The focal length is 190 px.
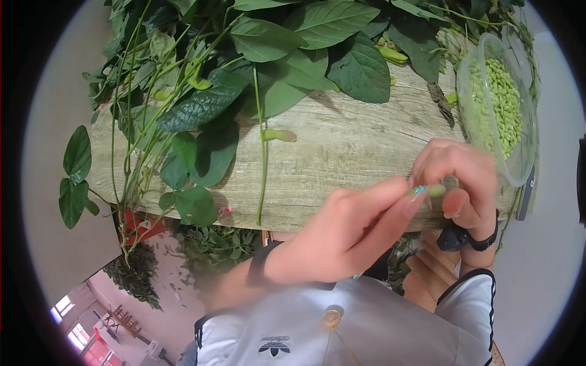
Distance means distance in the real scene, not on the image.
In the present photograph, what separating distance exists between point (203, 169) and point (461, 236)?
347 mm

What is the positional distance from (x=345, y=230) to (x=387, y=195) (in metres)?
0.036

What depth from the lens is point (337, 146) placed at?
7.94 inches

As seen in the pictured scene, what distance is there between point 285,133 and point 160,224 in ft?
3.769

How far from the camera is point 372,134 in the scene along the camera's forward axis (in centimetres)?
20.0

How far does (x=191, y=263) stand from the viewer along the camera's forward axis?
1031mm

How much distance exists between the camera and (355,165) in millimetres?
205

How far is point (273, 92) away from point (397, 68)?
0.515ft

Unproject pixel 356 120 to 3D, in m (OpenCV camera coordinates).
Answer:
(0.056, -0.069, 0.197)

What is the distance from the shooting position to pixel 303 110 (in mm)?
195

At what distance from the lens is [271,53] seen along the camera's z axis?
0.148 meters

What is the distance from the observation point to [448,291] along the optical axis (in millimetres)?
226

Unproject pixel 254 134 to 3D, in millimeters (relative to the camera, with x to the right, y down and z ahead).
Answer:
(-58, -54, 200)

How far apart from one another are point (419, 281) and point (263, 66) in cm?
108.7

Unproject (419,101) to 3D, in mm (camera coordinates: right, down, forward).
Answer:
(145, -103, 191)

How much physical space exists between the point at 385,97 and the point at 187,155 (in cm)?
22.9

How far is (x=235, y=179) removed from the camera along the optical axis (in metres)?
0.208

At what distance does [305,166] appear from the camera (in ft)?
0.674
